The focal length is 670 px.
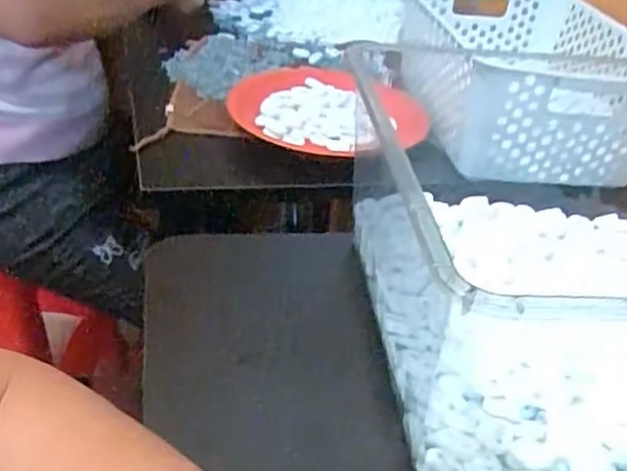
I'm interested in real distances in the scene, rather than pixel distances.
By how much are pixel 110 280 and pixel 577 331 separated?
66.8cm

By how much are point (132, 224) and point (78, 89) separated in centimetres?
17.9

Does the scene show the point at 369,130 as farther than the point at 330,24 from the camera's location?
No

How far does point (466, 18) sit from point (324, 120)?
290 mm

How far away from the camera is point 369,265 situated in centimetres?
46.0

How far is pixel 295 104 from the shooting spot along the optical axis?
70.3cm

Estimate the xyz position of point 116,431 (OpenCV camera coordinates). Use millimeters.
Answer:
(-84, 84, 277)

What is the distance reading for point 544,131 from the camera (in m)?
0.610

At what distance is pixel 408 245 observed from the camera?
1.560 feet

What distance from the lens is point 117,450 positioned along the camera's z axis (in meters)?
0.266

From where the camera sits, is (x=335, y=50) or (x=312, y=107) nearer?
(x=312, y=107)

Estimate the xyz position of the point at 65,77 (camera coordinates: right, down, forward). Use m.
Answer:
(-0.303, -0.190, 0.833)

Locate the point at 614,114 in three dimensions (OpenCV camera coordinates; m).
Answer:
(0.261, -0.102, 0.604)

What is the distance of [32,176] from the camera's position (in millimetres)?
852

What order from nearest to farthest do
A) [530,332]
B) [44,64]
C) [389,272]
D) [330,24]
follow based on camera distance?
1. [530,332]
2. [389,272]
3. [44,64]
4. [330,24]

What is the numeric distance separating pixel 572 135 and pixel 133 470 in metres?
0.492

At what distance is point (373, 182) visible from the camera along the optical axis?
596 millimetres

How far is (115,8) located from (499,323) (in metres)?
0.572

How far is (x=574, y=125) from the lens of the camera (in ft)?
1.962

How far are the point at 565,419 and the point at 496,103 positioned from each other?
1.096 feet

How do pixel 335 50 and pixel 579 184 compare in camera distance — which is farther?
pixel 335 50

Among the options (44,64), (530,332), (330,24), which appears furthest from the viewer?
(330,24)

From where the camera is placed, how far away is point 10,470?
25.8 cm
